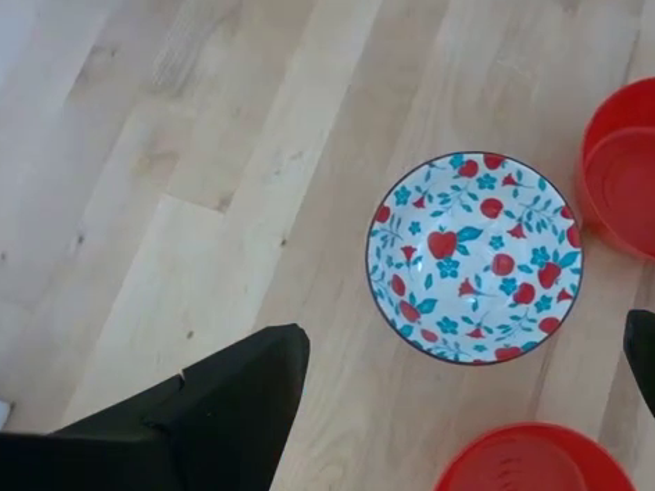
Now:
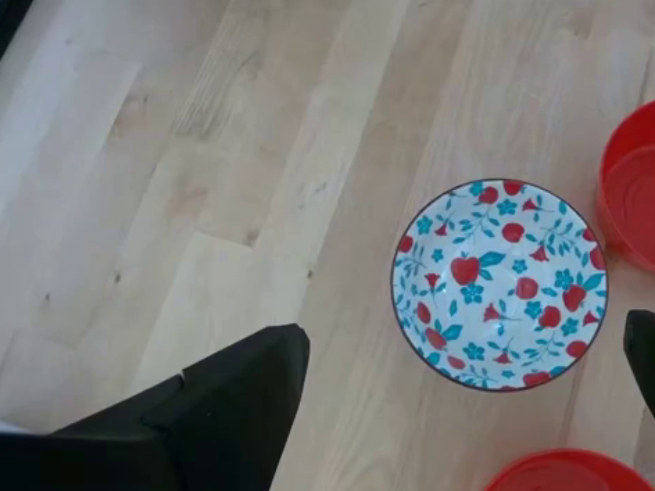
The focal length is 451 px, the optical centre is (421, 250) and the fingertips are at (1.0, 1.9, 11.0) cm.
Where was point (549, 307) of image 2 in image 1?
[524, 284]
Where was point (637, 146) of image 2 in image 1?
[619, 126]
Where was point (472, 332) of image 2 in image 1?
[446, 306]
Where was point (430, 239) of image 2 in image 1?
[408, 211]
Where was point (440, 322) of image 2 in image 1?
[415, 295]
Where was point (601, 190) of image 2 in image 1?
[581, 169]
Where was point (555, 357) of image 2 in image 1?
[528, 332]
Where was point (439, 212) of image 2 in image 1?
[417, 184]
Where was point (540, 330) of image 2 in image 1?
[514, 306]
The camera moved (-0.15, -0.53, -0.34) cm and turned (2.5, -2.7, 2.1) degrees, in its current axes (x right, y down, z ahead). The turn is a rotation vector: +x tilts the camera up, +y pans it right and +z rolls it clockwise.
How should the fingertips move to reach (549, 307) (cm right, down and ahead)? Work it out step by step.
Same point in image 1: (524, 284)
Lens distortion: small
With the camera's turn undone = (524, 284) rotated by (-2.5, 2.7, -2.1) degrees = (549, 300)
Shift in y = 300 − 307 = -7 px, too small to triangulate
Depth by eye ≈ 28.0 cm
Right of the camera = (x − centre x) × depth / focal length = (549 − 421) × 28.0 / 451 = 7.9 cm
Down from the camera = (y − centre y) × depth / focal length = (307 − 250) × 28.0 / 451 = 3.5 cm
Offset = (right, down, depth) − fingertips = (7.9, 3.5, 28.0) − (1.0, 1.9, 11.0) = (6.9, 1.6, 17.0) cm
Between the fingers? no
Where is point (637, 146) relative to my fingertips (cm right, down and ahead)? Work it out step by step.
Same point in image 1: (619, 126)
Lens distortion: small
With the camera's turn undone = (619, 126) rotated by (-2.5, 2.7, -2.1) degrees = (638, 137)
Shift in y = 137 − 146 = -9 px, too small to triangulate
Depth by eye ≈ 31.1 cm
Right of the camera = (x − centre x) × depth / focal length = (637 − 421) × 31.1 / 451 = 14.9 cm
Down from the camera = (y − centre y) × depth / focal length = (146 − 250) × 31.1 / 451 = -7.2 cm
Offset = (right, down, depth) − fingertips = (14.9, -7.2, 31.1) − (1.0, 1.9, 11.0) = (13.9, -9.1, 20.1) cm
Between the fingers? no
